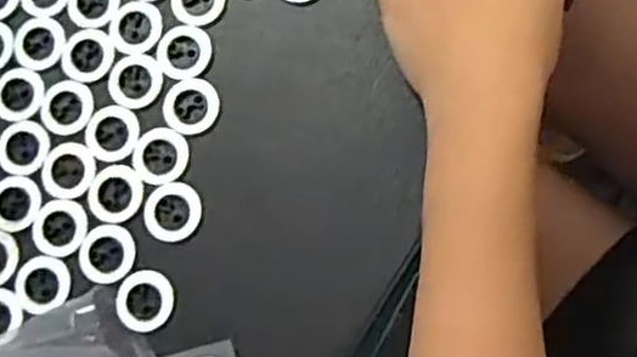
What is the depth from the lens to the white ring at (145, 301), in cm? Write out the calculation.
Opposite edges: (145, 269), (145, 334)
True size across the view ~ 3.1 cm
Size in the image = 334 - 269 = 65 px
Focal length ~ 780 px
Distance from the camera = focal length * true size / size in the image = 780 * 3.1 / 65 = 37.2 cm
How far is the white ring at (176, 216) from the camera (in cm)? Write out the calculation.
Opposite edges: (173, 182), (173, 243)
True size across the view ~ 3.0 cm
Size in the image = 243 - 182 = 61 px
Distance from the camera = focal length * true size / size in the image = 780 * 3.0 / 61 = 38.4 cm
